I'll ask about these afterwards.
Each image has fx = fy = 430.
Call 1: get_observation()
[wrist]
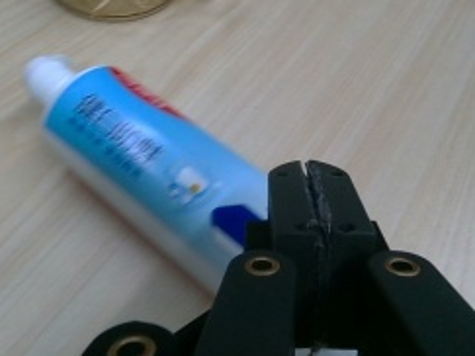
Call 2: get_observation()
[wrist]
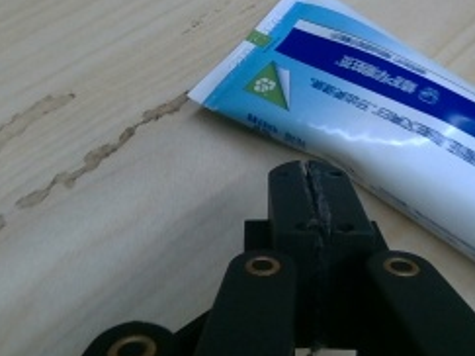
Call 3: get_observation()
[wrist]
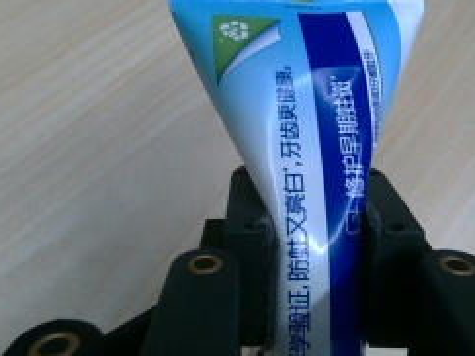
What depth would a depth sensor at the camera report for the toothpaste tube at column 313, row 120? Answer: 82 mm
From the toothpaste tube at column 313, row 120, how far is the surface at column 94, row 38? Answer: 140 mm
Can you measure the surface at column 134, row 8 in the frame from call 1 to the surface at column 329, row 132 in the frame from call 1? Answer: 111 mm
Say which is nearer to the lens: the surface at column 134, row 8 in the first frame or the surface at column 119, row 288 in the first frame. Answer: the surface at column 119, row 288 in the first frame
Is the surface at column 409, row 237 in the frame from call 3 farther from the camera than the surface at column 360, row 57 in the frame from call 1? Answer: no
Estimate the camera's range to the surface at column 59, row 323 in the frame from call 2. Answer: 117 mm
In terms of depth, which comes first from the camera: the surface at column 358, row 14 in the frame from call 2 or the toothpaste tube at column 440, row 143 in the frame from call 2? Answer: the toothpaste tube at column 440, row 143 in the frame from call 2
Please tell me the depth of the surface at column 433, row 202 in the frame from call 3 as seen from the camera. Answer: 178 mm
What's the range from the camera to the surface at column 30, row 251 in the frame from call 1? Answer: 151 mm
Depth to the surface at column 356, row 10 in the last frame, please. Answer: 85 mm
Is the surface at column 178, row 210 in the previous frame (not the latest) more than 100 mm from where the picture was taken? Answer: yes
